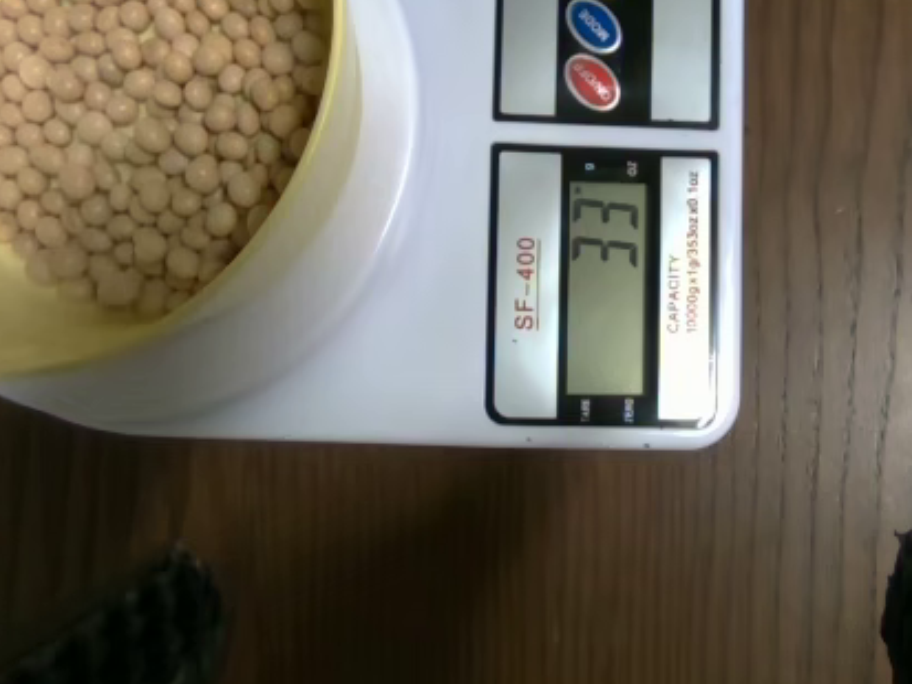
For the fingertips to meet the scale located at [517, 270], what sideways, vertical and forward/back shift is required? Measure in meters.
left by 0.008 m, up by 0.009 m, forward by 0.093 m
Figure out the distance from the fingertips to the display located at [606, 323]. Measure in meters.
0.088 m
